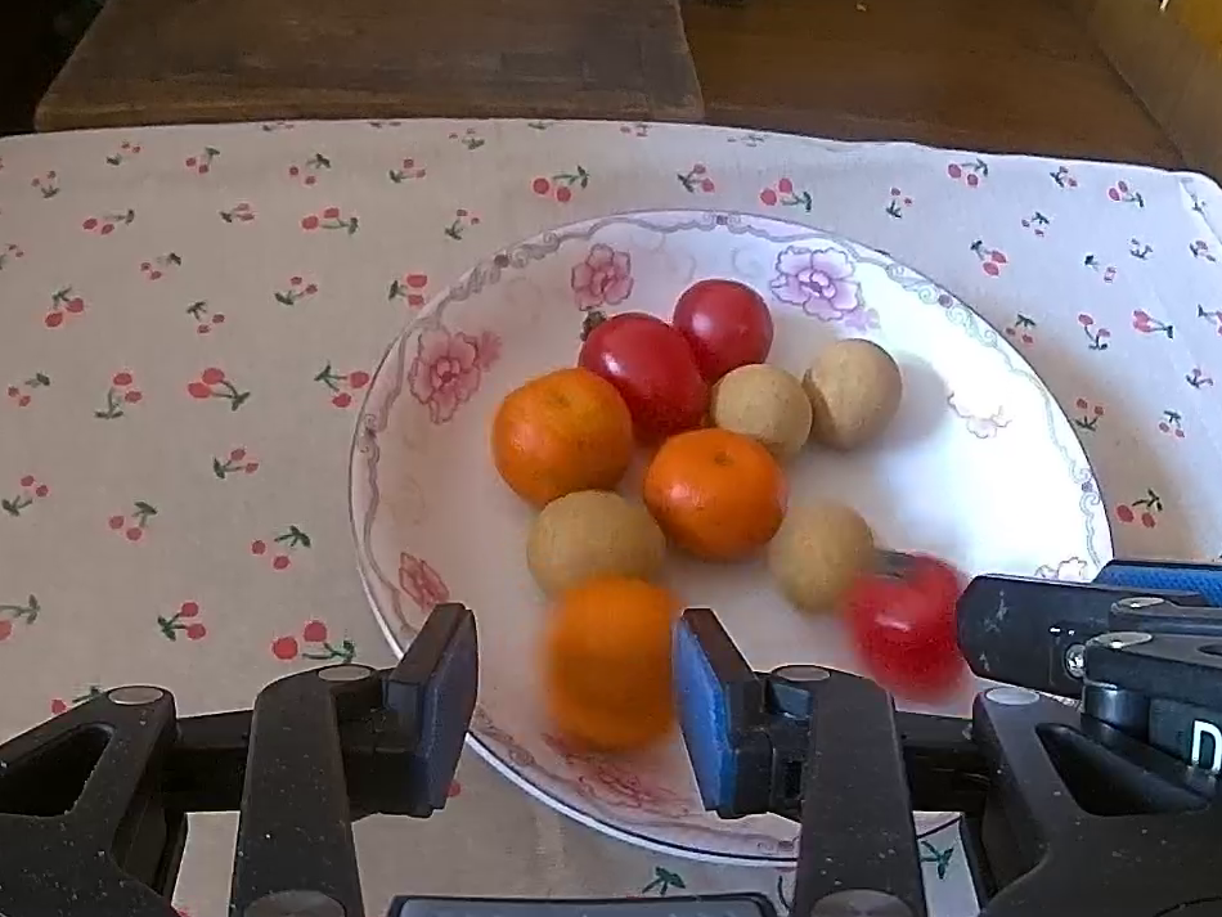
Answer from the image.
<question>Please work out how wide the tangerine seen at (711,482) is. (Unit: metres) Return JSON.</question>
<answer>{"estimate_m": 0.03}</answer>
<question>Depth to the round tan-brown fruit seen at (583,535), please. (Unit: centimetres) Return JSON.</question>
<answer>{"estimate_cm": 21}</answer>
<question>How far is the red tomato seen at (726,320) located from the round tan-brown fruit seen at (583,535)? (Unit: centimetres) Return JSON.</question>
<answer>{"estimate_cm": 8}</answer>
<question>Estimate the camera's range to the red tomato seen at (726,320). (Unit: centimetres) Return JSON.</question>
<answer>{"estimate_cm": 25}</answer>
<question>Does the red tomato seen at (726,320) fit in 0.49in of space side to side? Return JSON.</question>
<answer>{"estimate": false}</answer>
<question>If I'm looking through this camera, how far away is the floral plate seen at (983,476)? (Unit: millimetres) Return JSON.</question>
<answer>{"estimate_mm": 247}</answer>
